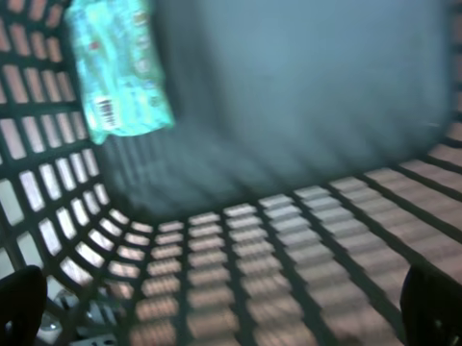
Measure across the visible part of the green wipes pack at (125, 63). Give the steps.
Actual size: about 7.3 cm
Edges: (78, 73), (157, 57)
Size in the image = sqrt((157 - 78)^2 + (73 - 57)^2) = 81 px
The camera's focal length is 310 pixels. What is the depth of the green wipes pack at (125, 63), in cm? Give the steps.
Distance from the camera = focal length * actual size / size in the image = 310 * 7.3 / 81 = 27.9 cm
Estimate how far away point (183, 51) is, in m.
0.296
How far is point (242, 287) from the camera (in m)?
0.199
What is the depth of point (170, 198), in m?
0.325
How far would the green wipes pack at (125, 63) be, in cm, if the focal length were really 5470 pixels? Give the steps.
Distance from the camera = focal length * actual size / size in the image = 5470 * 7.3 / 81 = 493.0 cm
